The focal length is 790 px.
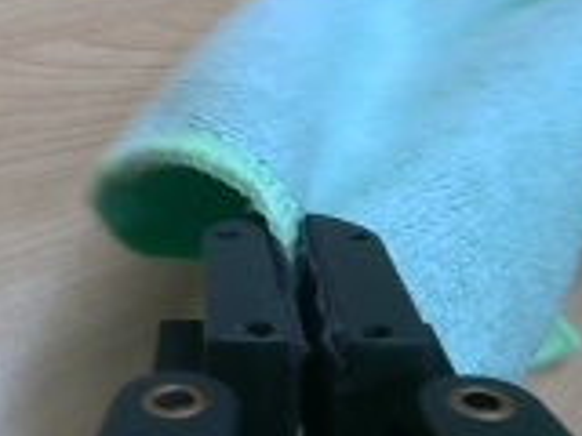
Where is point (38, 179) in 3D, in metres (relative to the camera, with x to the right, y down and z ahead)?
(-0.063, -0.009, 0.193)

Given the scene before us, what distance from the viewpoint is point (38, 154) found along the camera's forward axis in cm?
19.8

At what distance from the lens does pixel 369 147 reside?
0.157 meters

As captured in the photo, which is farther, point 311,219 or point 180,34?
point 180,34

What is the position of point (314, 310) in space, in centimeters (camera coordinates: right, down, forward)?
(0.3, 1.1, 9.5)

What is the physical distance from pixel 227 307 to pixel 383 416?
21mm

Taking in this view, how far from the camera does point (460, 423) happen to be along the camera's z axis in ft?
0.235

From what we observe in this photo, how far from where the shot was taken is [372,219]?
14.0 centimetres

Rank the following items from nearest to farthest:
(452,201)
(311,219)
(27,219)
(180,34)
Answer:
(311,219) → (452,201) → (27,219) → (180,34)

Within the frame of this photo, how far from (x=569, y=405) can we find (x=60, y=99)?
16.4cm

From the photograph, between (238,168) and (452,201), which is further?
(452,201)

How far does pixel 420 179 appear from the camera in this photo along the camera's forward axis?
151 mm

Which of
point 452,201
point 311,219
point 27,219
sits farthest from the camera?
point 27,219

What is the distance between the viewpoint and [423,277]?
0.443 ft

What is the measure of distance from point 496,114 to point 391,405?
106mm

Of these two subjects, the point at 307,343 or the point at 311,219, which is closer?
the point at 307,343

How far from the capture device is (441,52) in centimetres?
18.7

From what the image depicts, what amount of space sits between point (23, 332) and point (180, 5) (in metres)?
0.133

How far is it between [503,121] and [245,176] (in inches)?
2.96

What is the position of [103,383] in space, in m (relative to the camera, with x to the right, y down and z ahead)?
(-0.041, 0.036, 0.168)

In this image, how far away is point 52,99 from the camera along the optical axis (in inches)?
8.33

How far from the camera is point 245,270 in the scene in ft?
0.323
